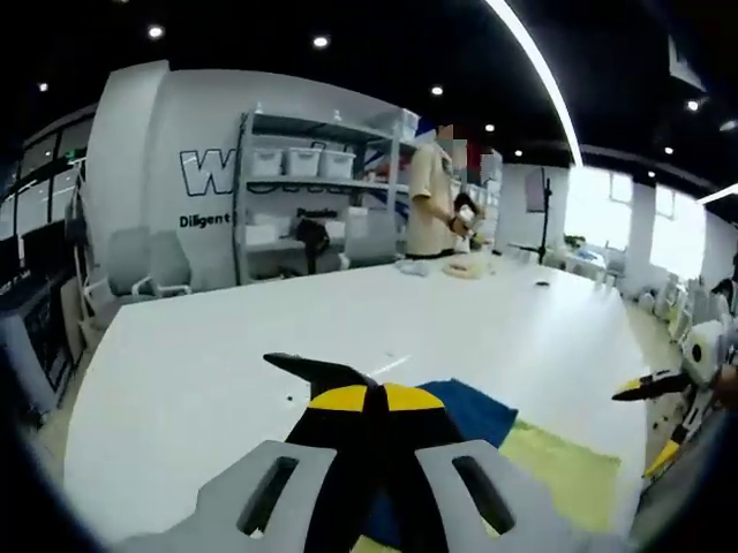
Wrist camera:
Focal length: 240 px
depth of the spot at column 266, row 85
A rough figure will do. about 1.8 m
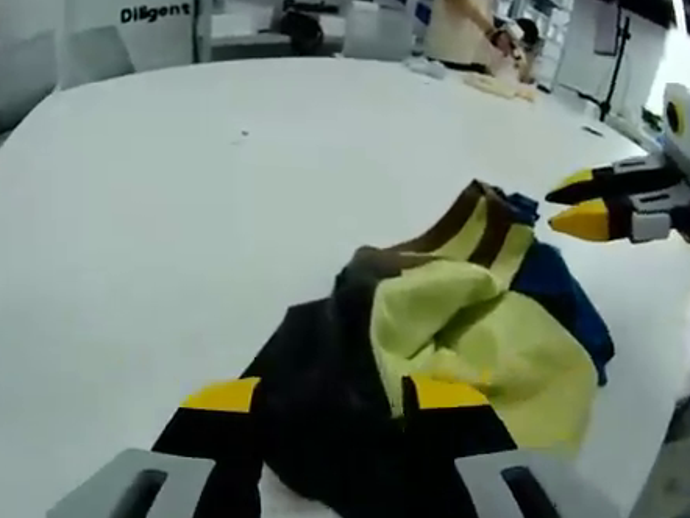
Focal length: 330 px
depth of the spot at column 509, row 17
A rough figure will do. about 2.5 m
